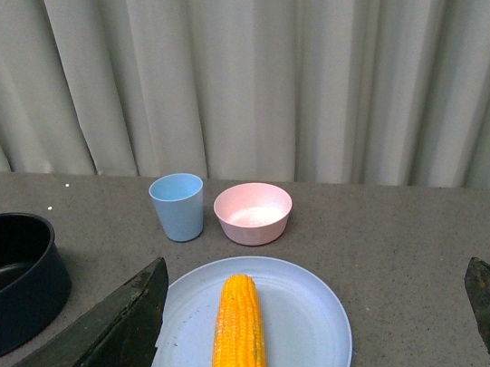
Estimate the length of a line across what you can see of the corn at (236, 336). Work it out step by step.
True size ≈ 4.6 cm
Endpoints: (216, 336), (263, 336)
Size in the image = 263 - 216 = 47 px
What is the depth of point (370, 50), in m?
0.608
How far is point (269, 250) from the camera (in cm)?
53.3
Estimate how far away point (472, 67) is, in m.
0.579
